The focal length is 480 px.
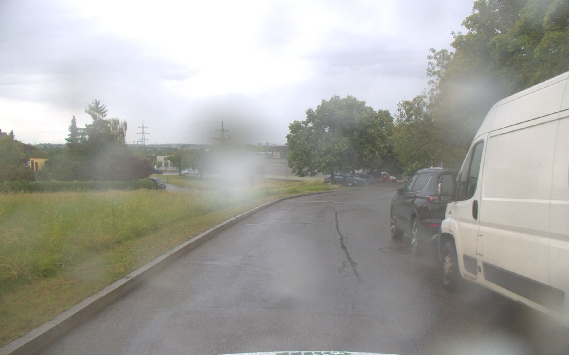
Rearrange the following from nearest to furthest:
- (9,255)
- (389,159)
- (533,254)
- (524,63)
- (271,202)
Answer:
1. (533,254)
2. (9,255)
3. (524,63)
4. (271,202)
5. (389,159)

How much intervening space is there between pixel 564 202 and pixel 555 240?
352mm

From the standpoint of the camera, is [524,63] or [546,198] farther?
[524,63]

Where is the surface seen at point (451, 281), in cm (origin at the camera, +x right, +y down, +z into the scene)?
(229, 144, 675)

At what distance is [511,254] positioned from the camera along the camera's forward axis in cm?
489

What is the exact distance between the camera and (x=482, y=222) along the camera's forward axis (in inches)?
224

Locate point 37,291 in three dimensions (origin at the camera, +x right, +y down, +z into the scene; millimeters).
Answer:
(-3042, 1347, 5774)

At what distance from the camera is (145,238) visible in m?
10.1

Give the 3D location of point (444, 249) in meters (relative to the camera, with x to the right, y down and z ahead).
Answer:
(2.29, 1.05, 7.06)

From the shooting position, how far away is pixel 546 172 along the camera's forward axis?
4284 mm

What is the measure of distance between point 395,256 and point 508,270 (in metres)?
4.41

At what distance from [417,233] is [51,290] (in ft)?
22.0

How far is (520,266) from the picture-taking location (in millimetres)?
4659

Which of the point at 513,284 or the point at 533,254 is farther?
the point at 513,284

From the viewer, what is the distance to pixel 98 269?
7.07 m

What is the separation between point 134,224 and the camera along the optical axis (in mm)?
10601

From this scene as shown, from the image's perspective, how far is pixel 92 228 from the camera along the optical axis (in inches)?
357

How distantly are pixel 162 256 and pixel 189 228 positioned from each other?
400 cm

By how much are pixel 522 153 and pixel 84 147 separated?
80943 millimetres

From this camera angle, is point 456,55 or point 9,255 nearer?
point 9,255

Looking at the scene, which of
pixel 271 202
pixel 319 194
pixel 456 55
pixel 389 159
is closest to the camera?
pixel 456 55

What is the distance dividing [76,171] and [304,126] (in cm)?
4401

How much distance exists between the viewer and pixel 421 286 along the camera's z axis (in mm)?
6844
